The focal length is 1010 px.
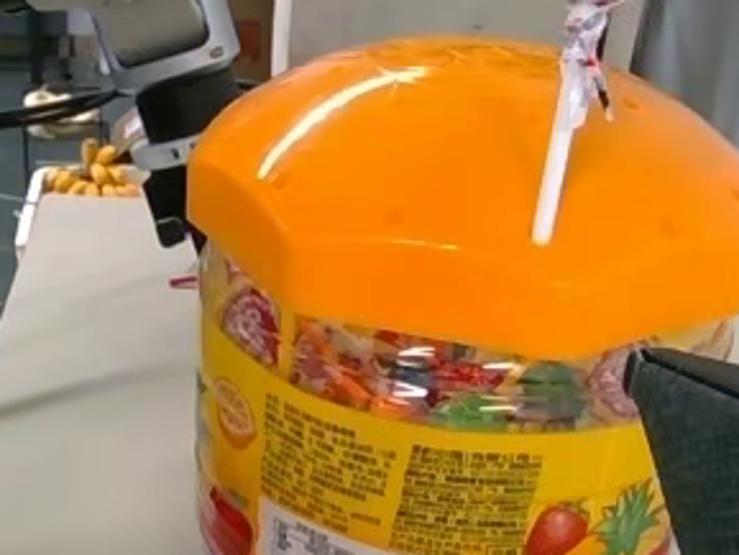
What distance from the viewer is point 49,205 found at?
0.657 m

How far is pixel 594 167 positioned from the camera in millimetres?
225

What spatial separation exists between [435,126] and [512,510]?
8.9cm

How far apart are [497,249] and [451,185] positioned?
0.018m

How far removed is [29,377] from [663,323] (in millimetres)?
332

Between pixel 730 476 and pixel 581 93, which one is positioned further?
pixel 581 93

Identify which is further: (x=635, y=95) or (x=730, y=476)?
(x=635, y=95)

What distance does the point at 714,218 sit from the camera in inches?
9.28

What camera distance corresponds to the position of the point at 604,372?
223mm

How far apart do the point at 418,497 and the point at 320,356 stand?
4.0cm

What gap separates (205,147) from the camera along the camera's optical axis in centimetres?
24.5

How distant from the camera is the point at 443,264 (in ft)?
0.685

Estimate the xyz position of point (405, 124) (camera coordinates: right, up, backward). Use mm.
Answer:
(7, 35, -232)

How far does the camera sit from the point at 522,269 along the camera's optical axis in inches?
8.25

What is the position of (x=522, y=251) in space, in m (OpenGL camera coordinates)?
(0.030, 0.005, -0.210)

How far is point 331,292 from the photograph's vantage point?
0.699 ft

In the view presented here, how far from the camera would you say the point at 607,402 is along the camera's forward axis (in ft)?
0.747

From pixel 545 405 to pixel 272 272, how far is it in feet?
0.217

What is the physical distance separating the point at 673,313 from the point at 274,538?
0.109m

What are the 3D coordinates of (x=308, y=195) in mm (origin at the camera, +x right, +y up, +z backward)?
(-14, 18, -218)
